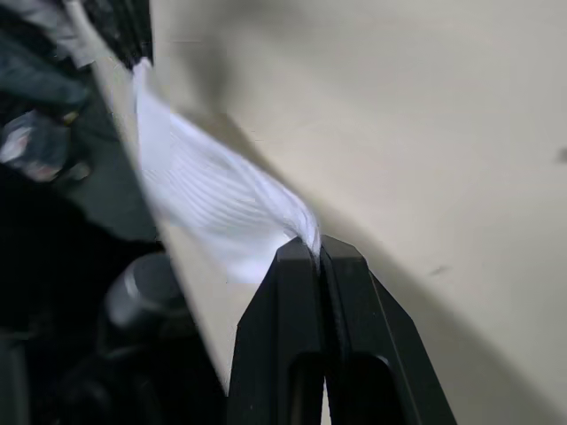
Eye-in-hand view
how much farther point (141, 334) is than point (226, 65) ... 5.2 inches
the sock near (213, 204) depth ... 5.0 inches
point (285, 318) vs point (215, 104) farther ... Point (215, 104)
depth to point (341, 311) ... 2.5 inches
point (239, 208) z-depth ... 4.8 inches
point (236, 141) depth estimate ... 8.2 inches
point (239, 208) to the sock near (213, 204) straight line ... 0.5 inches
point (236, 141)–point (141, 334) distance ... 10.7 inches
